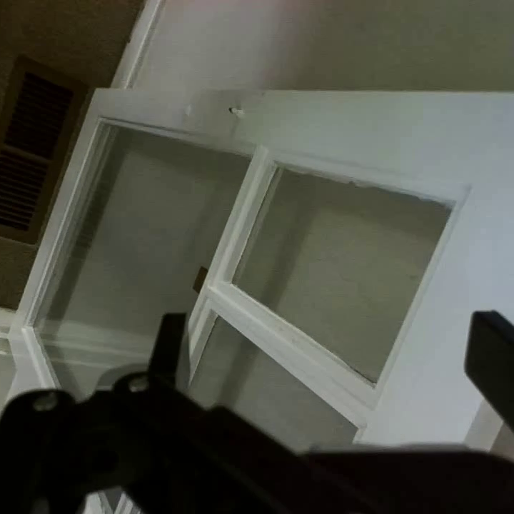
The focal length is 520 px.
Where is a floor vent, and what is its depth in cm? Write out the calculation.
Location: (26, 150)
Opposite edges: (0, 236), (54, 70)
Size in the image = √((54 - 0)² + (236 - 70)²) = 175 px
Physical size ≈ 34.1 cm
Distance = focal length × physical size / size in the image = 520 × 34.1 / 175 = 101.3 cm
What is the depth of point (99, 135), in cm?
90.9
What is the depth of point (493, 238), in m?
0.251
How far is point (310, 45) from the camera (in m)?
0.570
